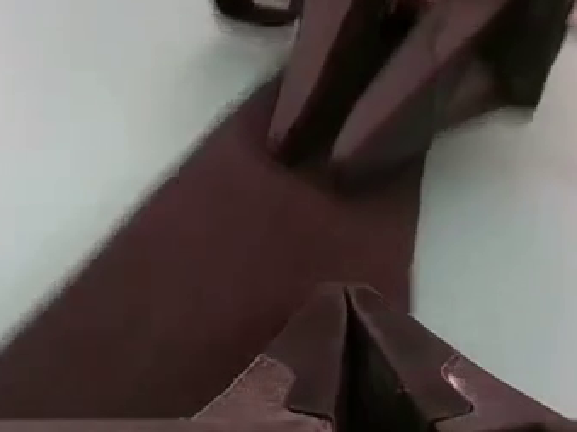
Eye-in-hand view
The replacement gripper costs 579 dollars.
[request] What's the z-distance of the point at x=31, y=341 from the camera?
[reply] 0.132 m
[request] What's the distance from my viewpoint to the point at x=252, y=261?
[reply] 0.157 m
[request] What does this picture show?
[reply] A blurry close-up of a dark reddish-brown, flat piece of material on a pale surface, with gripper fingers at the bottom edge and other dark finger-like shapes at the top.
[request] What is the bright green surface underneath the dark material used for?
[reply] The surface isn't bright green; it's pale whitish.
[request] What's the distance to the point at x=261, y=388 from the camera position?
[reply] 0.065 m
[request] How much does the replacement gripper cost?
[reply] 579 dollars
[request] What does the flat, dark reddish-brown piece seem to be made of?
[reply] Fabric, by the look of it
